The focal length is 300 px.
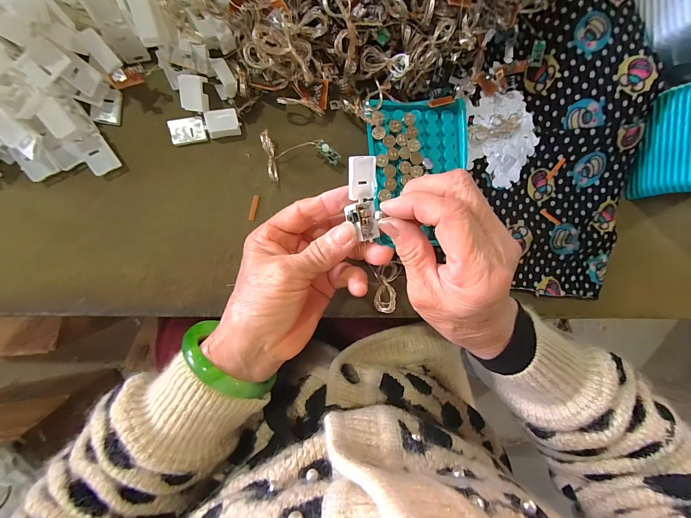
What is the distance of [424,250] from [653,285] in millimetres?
334

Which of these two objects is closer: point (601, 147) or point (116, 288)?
point (116, 288)

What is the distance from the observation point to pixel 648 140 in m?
0.299

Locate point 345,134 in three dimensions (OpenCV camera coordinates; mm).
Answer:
(0, -113, 271)

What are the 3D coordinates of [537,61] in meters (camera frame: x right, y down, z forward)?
(0.177, -0.182, 0.276)

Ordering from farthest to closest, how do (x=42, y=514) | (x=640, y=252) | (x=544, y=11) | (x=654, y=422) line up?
(x=640, y=252), (x=544, y=11), (x=654, y=422), (x=42, y=514)

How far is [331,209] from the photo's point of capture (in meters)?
0.204

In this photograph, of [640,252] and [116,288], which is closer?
[116,288]

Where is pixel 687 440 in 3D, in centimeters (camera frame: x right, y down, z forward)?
(25.2, 13.4, 22.1)

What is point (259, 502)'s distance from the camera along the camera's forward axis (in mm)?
154

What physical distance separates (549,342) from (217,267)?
0.879 ft

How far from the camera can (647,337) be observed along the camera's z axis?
1.241 m

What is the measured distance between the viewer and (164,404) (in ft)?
0.669

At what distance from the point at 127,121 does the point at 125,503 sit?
10.98 inches

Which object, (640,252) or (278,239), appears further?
(640,252)

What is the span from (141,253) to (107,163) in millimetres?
74

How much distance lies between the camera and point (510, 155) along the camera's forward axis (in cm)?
28.9

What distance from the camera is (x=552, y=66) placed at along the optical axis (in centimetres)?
27.7

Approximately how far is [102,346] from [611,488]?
1.208m

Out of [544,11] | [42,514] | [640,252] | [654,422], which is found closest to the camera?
[42,514]

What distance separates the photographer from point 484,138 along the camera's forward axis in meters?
0.281

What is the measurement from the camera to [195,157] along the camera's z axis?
0.815ft

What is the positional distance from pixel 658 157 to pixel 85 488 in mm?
554
